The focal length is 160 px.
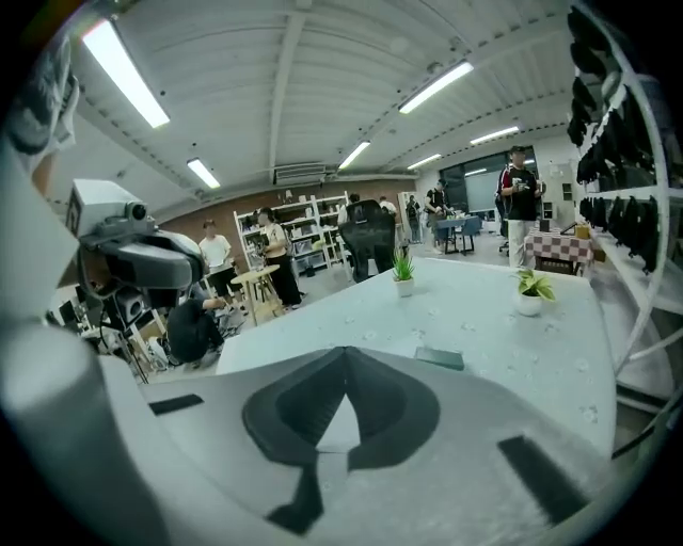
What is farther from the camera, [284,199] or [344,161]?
[284,199]

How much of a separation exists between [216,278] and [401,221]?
542.0 centimetres

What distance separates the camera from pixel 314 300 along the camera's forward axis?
2546mm

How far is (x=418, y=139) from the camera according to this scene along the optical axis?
127.37 inches

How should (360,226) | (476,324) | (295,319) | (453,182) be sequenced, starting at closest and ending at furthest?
(476,324) < (295,319) < (360,226) < (453,182)

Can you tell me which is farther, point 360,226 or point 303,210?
point 303,210

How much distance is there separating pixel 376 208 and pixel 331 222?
3.38 metres

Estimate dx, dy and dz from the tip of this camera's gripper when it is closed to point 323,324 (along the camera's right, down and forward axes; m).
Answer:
(-0.039, 0.082, 0.259)

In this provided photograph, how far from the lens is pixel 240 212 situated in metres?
3.80

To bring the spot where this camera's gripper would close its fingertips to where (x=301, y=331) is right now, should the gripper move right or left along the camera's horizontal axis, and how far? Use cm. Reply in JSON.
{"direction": "left", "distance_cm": 9.2}

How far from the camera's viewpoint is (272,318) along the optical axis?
2137mm

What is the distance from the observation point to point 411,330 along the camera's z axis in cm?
27.6

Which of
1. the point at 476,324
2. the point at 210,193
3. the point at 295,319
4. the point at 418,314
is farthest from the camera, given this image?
the point at 210,193

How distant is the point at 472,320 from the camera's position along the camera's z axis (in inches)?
9.64

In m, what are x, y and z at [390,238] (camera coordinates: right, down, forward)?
(0.408, -0.258, 1.359)

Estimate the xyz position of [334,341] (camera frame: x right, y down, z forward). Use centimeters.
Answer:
(-1.7, 14.5, 29.7)

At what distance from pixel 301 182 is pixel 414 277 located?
4.75 m

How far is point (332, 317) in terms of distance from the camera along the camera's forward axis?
0.39 meters

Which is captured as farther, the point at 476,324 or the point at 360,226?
the point at 360,226

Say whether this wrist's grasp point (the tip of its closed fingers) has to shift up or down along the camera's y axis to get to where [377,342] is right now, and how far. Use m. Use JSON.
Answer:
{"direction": "down", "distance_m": 0.081}

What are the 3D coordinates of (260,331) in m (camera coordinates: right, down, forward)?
(-0.222, 0.171, 0.388)

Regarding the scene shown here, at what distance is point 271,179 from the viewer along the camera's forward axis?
381.9 cm

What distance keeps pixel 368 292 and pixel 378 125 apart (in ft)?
11.80

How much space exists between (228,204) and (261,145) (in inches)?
81.49

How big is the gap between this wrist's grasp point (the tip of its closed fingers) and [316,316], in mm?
322

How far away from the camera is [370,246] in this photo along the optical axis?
1.46 m

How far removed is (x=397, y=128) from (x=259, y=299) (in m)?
4.70
